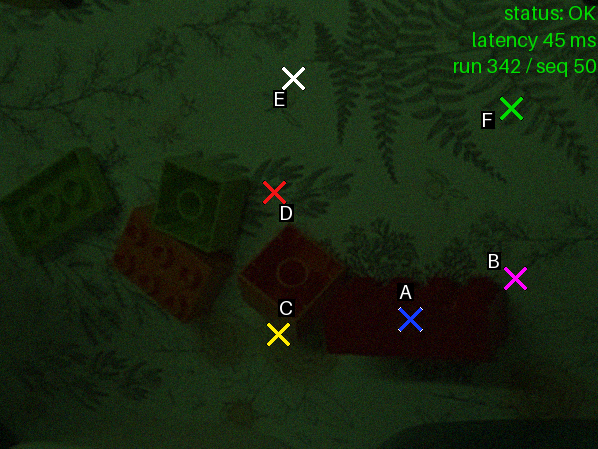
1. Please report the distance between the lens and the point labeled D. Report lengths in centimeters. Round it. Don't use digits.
Thirty-one centimetres.
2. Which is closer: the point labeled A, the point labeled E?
The point labeled A.
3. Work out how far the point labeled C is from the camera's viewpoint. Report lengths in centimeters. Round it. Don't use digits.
Thirty-two centimetres.
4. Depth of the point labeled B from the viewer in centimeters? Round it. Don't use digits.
Twenty-seven centimetres.
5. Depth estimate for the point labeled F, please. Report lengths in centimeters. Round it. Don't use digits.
Twenty-six centimetres.
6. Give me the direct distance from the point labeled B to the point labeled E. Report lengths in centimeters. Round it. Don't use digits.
Twelve centimetres.
